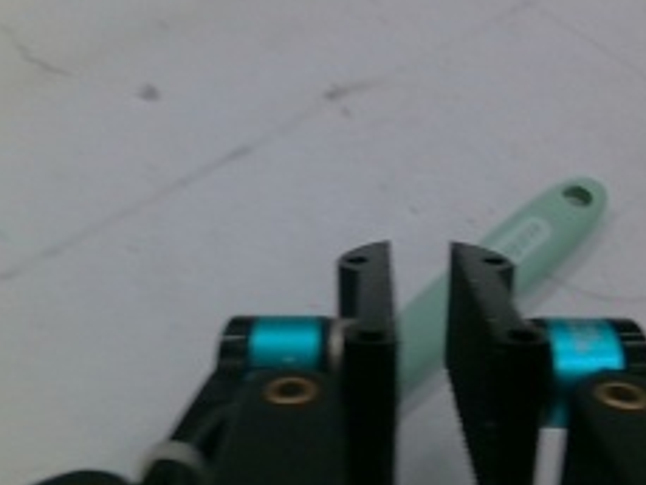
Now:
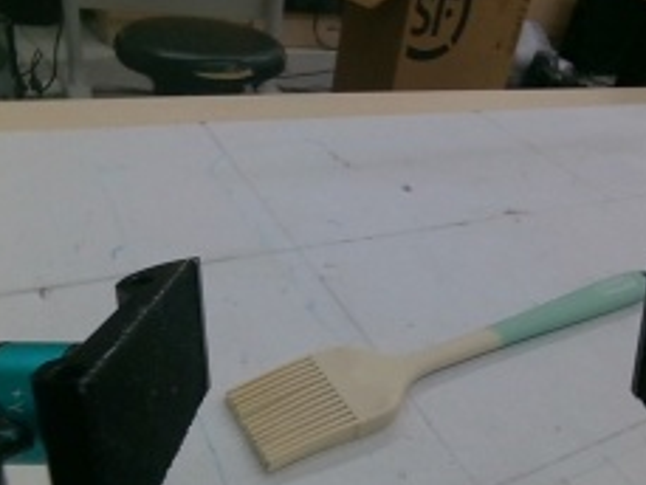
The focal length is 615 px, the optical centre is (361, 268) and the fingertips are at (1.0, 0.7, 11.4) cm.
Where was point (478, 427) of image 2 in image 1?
out of view
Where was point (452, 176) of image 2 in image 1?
[240, 36]
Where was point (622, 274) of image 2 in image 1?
[534, 203]
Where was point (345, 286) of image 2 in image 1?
out of view
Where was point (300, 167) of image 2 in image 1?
out of view
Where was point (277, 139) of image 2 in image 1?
out of view
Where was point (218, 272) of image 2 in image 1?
out of view
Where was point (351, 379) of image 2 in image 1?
out of view
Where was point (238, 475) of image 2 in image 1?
out of view
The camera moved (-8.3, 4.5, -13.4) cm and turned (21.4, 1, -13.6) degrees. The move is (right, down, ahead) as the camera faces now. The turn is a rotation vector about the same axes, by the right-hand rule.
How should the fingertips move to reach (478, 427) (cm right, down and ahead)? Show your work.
Match in image 1: out of view, so can't triangulate
Depth by eye ≈ 19.2 cm
Right of the camera = (x − centre x) × depth / focal length = (478 − 361) × 19.2 / 615 = 3.7 cm
Down from the camera = (y − centre y) × depth / focal length = (427 − 268) × 19.2 / 615 = 5.0 cm
From the fingertips = (right, down, depth) − fingertips = (3.7, 5.0, 19.2) − (1.0, 0.7, 11.4) = (2.7, 4.3, 7.8) cm
Between the fingers? no
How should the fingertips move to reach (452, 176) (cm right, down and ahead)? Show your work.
Match in image 1: (240, 36)
Lens distortion: small
With the camera's turn undone = (240, 36) rotated by (-21.4, -1, 13.6) degrees = (266, 252)
Disparity in x = 266 − 452 = -186 px
Pixels from centre = 266 − 361 = -95 px
Depth = (focal length × move right − pixels from centre × move ahead) / disparity = (615 × (-8.3) − (-95) × (-13.4)) / (-186) = (-5104.5 − 1273) / (-186) = -6377.5 / (-186) = 34.3 cm
Right of the camera = (x − centre x) × depth / focal length = (452 − 361) × 34.3 / 615 = 5.1 cm
Down from the camera = (y − centre y) × depth / focal length = (176 − 268) × 34.3 / 615 = -5.1 cm
From the fingertips = (right, down, depth) − fingertips = (5.1, -5.1, 34.3) − (1.0, 0.7, 11.4) = (4.1, -5.8, 22.9) cm
Between the fingers? no
